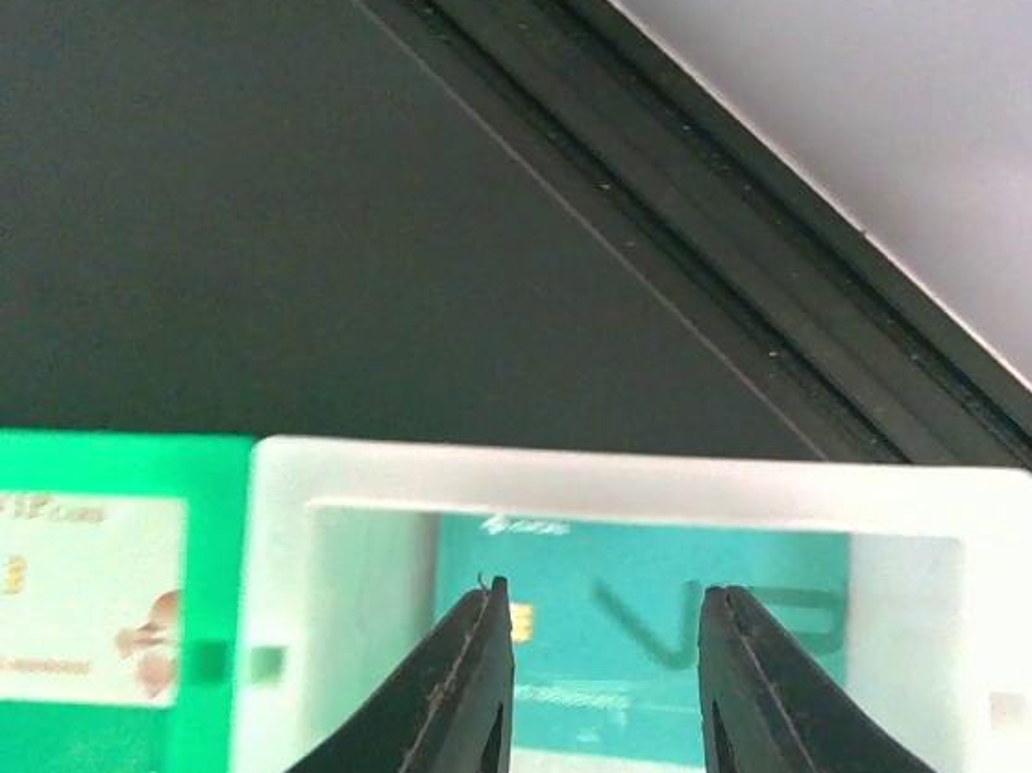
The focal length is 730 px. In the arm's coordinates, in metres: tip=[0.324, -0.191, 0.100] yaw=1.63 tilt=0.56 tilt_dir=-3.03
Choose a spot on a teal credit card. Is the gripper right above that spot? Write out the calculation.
Teal credit card: at (605, 594)
Where the gripper would land: (614, 554)
Gap right in the image ≈ -0.002 m
Gap up in the image ≈ -0.009 m
Image right, in the arm's axes = (cos(yaw), sin(yaw)) = (cos(1.63), sin(1.63)) = (-0.059, 0.998)
Image up, in the arm's axes = (-sin(yaw), cos(yaw)) = (-0.998, -0.059)
Move = gap right · image right + gap up · image up = -0.002 · (-0.059, 0.998) + (-0.009) · (-0.998, -0.059) = (0.009, -0.001) m
Goal = tip + move = (0.324, -0.191) + (0.009, -0.001) = (0.333, -0.192) m
Distance to move = √(0.009² + (-0.001)²) = 0.009 m
Lined up (within 0.02 m)? 0.009 < 0.02, so yes
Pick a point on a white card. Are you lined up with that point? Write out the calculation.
White card: at (93, 566)
Where the gripper would land: (614, 554)
Gap right in the image ≈ -0.126 m
Gap up in the image ≈ -0.005 m
Image right, in the arm's axes = (cos(yaw), sin(yaw)) = (cos(1.63), sin(1.63)) = (-0.059, 0.998)
Image up, in the arm's axes = (-sin(yaw), cos(yaw)) = (-0.998, -0.059)
Move = gap right · image right + gap up · image up = -0.126 · (-0.059, 0.998) + (-0.005) · (-0.998, -0.059) = (0.012, -0.125) m
Goal = tip + move = (0.324, -0.191) + (0.012, -0.125) = (0.336, -0.316) m
Distance to move = √(0.012² + (-0.125)²) = 0.126 m
Lined up (within 0.02 m)? 0.126 ≥ 0.02, so no
